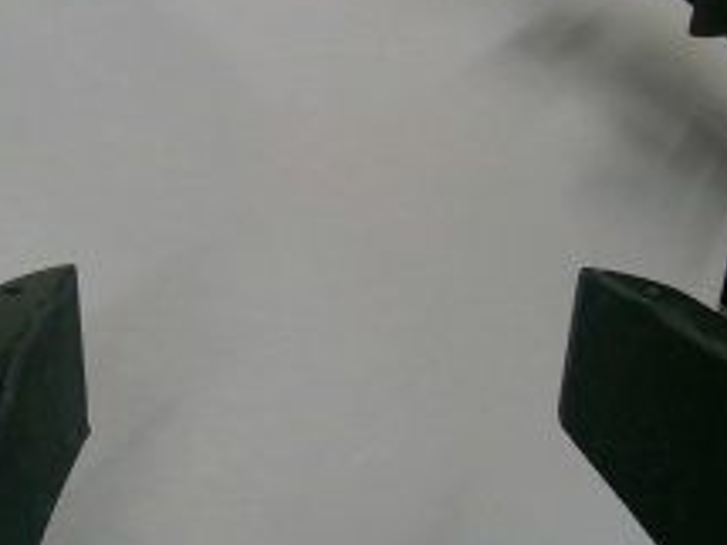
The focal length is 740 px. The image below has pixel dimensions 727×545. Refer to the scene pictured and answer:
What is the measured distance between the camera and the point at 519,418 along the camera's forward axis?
0.23 m

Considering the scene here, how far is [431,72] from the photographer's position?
1.032ft

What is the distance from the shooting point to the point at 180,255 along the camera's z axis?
188 millimetres

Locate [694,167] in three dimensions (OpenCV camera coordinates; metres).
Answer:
(0.165, -0.052, 0.403)

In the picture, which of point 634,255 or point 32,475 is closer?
point 32,475

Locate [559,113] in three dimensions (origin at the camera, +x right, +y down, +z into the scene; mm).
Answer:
(87, -72, 356)

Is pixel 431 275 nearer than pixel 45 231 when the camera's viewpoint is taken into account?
No

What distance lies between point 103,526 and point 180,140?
115 mm

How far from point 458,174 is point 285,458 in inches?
5.74

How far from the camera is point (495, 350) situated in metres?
0.24

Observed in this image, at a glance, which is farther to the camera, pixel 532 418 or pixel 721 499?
pixel 532 418

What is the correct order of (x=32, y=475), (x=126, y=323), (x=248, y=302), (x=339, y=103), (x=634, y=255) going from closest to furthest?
(x=32, y=475), (x=126, y=323), (x=248, y=302), (x=339, y=103), (x=634, y=255)

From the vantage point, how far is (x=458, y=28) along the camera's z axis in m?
0.35

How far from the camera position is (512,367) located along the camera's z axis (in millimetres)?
237

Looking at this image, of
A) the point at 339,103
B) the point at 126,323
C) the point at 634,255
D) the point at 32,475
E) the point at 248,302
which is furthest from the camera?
the point at 634,255

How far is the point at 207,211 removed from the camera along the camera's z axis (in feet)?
0.66

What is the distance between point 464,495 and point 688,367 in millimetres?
121

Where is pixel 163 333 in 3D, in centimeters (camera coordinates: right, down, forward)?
(-4.8, 1.5, 17.2)

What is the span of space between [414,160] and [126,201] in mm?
118

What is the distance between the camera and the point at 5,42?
0.640 feet

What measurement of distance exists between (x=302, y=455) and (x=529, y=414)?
0.08 metres

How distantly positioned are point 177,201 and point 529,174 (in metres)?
0.16

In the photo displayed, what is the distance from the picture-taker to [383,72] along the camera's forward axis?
0.29 metres
